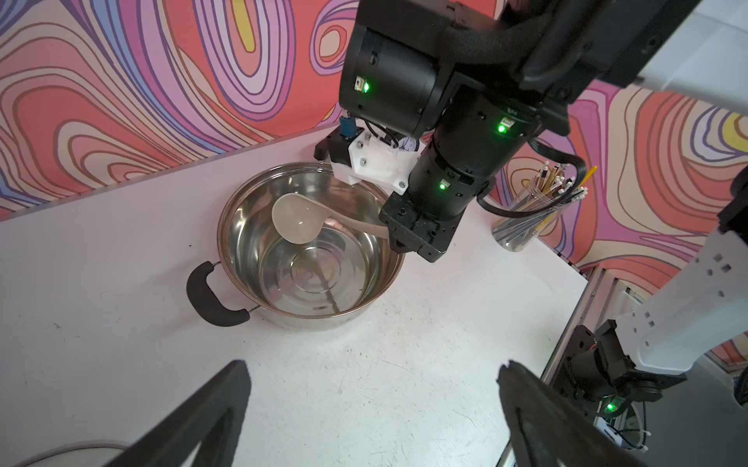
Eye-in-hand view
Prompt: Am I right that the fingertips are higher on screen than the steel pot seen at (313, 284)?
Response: No.

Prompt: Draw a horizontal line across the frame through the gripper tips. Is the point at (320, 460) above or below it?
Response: Below.

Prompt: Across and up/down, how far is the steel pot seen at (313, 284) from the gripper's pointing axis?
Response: 10.6 cm to the left / 19.2 cm down.

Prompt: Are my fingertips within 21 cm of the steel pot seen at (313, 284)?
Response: No.

